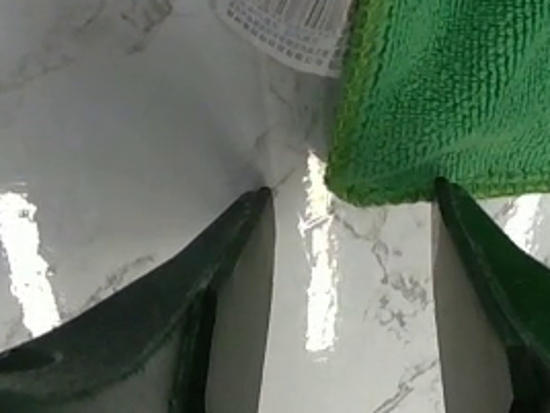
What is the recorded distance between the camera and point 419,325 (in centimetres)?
19.0

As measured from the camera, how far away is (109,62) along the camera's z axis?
126 mm

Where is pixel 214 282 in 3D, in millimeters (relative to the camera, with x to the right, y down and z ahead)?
(-7, 9, 101)

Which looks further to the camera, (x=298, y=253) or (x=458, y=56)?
(x=298, y=253)

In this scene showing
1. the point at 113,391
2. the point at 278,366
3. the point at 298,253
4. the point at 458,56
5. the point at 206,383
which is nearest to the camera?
the point at 113,391

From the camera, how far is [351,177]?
139 millimetres

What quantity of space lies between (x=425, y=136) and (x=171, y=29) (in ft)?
0.15

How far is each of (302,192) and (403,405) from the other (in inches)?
3.31

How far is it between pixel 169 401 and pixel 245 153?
8.0cm

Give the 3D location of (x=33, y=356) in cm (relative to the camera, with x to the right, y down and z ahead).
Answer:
(-2.2, 1.4, 8.0)

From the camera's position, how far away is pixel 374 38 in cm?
11.5

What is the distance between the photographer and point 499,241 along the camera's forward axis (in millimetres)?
112

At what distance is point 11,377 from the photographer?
73 mm

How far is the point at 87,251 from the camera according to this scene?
15.1 cm

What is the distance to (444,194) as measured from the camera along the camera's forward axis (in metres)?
0.14

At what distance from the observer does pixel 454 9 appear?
11.9 centimetres

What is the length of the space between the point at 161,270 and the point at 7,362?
30 millimetres

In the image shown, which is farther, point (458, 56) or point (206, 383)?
point (458, 56)

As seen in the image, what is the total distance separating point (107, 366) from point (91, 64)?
6.3cm

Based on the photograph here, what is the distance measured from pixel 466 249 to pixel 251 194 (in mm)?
44

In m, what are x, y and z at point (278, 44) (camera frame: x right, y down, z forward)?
(0.001, -0.024, 0.119)

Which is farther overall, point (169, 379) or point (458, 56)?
point (458, 56)

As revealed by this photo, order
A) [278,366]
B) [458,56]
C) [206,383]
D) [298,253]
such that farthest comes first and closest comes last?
1. [278,366]
2. [298,253]
3. [458,56]
4. [206,383]
